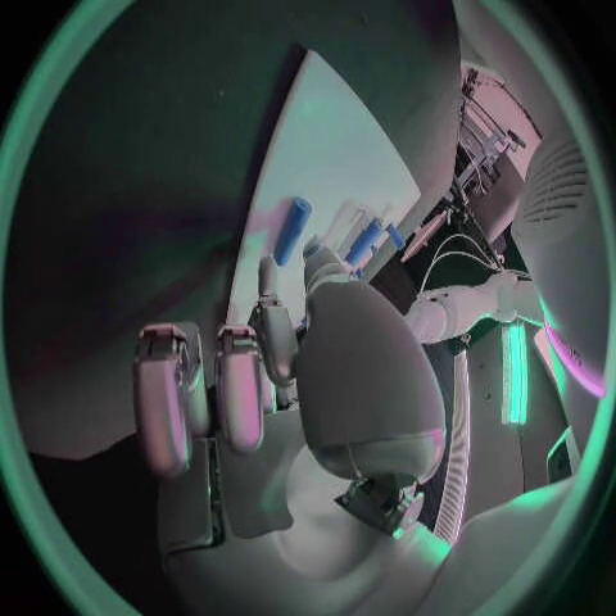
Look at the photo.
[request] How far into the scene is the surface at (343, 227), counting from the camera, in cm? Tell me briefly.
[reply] Along the camera's viewing axis, the surface at (343, 227) is 18.0 cm out.
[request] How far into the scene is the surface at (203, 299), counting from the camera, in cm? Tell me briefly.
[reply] Along the camera's viewing axis, the surface at (203, 299) is 13.7 cm out.
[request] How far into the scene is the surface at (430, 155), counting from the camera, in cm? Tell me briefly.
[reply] Along the camera's viewing axis, the surface at (430, 155) is 19.6 cm out.
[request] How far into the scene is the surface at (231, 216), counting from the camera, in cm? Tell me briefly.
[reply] Along the camera's viewing axis, the surface at (231, 216) is 10.0 cm out.
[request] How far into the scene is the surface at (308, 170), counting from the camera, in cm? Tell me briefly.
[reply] Along the camera's viewing axis, the surface at (308, 170) is 10.7 cm out.
